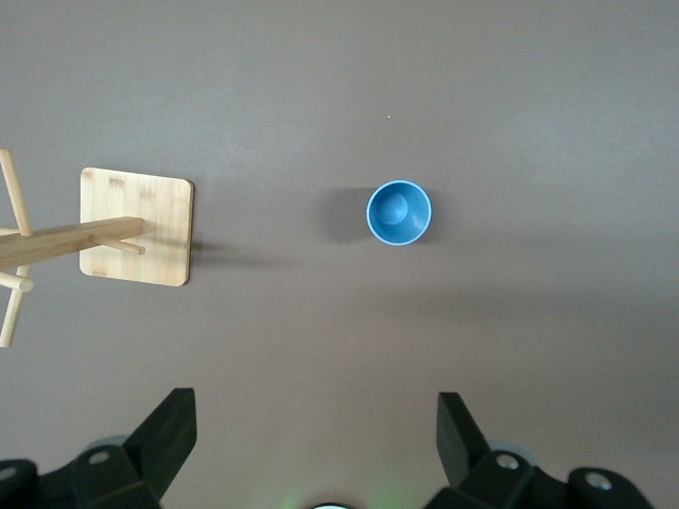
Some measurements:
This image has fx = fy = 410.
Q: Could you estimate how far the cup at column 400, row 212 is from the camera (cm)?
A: About 60.4 centimeters from the camera.
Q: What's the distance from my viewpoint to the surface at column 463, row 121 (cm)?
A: It's 58.5 centimeters away.
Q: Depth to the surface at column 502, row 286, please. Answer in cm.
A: Approximately 62.6 centimeters.
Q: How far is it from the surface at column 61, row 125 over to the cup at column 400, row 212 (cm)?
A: Roughly 50.8 centimeters in a straight line.
